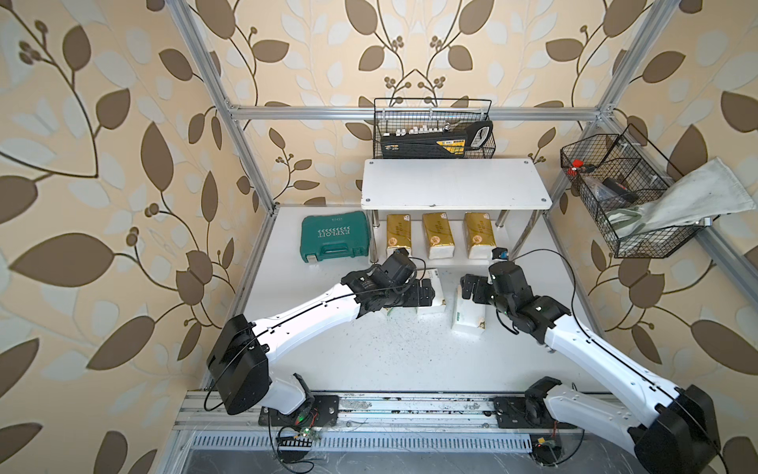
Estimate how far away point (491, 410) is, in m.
0.761
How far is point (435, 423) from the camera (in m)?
0.745
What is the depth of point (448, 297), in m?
0.967
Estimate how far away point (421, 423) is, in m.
0.744
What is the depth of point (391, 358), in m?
0.844
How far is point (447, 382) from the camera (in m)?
0.804
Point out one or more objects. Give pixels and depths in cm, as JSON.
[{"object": "side black wire basket", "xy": [595, 168], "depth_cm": 90.4}, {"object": "green plastic tool case", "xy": [325, 236], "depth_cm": 106.6}]
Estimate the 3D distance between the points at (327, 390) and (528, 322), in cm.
56.2
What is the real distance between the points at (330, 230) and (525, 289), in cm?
70.5
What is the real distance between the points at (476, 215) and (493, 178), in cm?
21.9
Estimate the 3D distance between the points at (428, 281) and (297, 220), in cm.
69.5
